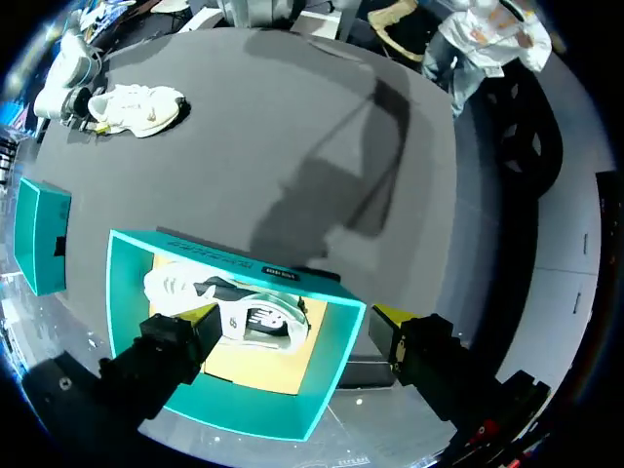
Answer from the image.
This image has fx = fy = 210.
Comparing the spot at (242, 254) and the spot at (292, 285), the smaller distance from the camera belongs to the spot at (292, 285).
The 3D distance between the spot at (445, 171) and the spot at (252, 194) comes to 46.4cm.
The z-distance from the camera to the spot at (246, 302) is 26.4cm.
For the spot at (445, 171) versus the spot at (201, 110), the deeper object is the spot at (445, 171).
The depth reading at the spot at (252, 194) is 36.4cm.
